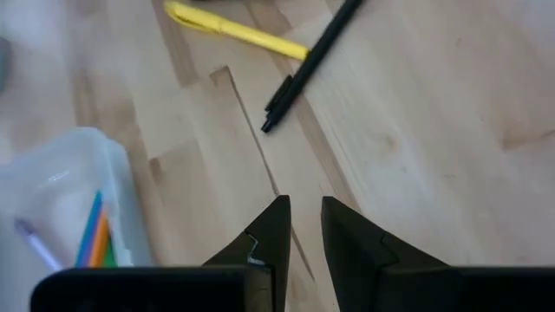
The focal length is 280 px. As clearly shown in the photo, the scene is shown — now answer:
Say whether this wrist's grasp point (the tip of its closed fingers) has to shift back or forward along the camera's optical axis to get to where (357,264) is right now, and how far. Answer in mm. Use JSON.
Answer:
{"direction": "back", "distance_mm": 41}

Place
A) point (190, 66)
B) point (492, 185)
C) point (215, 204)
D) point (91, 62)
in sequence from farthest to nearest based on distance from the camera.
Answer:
point (91, 62) → point (190, 66) → point (215, 204) → point (492, 185)

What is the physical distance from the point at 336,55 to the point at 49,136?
257 mm

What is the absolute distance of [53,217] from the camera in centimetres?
22.2

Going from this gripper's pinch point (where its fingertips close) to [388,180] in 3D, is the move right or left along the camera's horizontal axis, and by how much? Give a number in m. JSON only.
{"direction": "right", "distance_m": 0.057}

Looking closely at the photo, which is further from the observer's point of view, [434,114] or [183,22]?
[183,22]

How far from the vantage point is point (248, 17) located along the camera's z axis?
0.732ft

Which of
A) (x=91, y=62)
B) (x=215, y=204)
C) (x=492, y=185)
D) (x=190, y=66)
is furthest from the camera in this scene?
(x=91, y=62)

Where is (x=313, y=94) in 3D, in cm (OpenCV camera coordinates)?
(2.3, -4.5, 19.7)

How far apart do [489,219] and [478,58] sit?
9.9 cm

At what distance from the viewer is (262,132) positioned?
200mm

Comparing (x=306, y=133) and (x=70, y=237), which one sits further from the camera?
(x=70, y=237)

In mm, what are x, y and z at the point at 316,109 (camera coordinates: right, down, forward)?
(25, -34, 194)

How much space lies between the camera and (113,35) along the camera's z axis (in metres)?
0.254

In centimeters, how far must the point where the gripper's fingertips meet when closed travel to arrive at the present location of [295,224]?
7.6

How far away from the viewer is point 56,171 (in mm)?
219

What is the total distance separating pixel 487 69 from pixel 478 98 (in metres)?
0.020

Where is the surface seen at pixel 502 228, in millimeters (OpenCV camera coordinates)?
(123, 39, 154)

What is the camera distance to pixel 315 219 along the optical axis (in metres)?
0.179

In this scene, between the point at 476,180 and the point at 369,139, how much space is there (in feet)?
0.212

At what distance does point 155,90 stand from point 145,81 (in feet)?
0.048

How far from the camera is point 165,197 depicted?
8.21 inches

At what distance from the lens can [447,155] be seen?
0.552 ft

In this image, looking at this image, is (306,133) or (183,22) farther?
(183,22)

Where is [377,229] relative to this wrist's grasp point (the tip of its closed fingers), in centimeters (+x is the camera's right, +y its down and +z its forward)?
(1.7, 0.0, -3.3)

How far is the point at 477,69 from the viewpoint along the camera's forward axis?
6.84 inches

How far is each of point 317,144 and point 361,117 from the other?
0.110 feet
